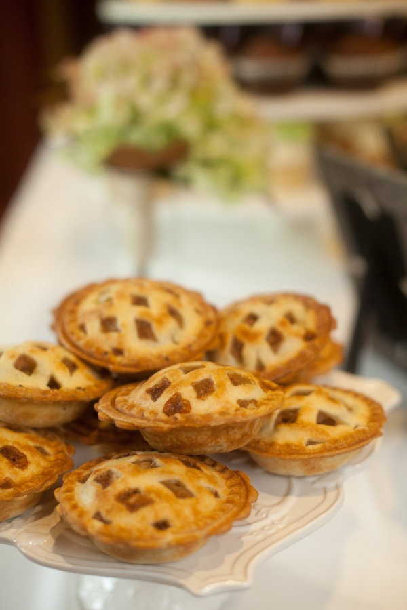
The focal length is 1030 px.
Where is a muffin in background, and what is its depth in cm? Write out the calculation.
Pixel: (270, 64)
Edges: (232, 63), (310, 66)
Size in pixels = √((310 - 232)² + (66 - 63)²) = 78 px
Physical size ≈ 7.3 cm
Distance from the camera = focal length · physical size / size in pixels = 1030 · 7.3 / 78 = 96.4 cm
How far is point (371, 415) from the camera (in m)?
0.57
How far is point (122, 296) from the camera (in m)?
0.58
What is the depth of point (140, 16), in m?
0.93
